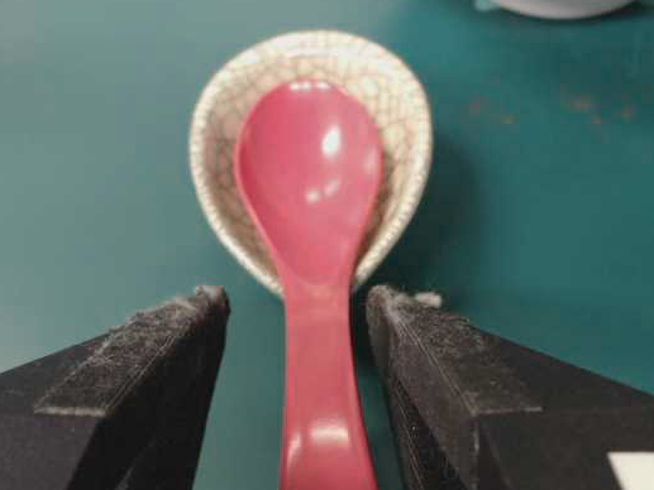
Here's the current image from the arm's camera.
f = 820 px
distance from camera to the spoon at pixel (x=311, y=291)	0.19 metres
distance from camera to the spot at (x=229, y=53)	0.27 metres
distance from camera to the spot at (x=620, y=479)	0.08 metres
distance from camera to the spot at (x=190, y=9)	0.29 metres
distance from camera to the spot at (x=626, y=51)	0.26 metres
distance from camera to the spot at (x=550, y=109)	0.25 metres
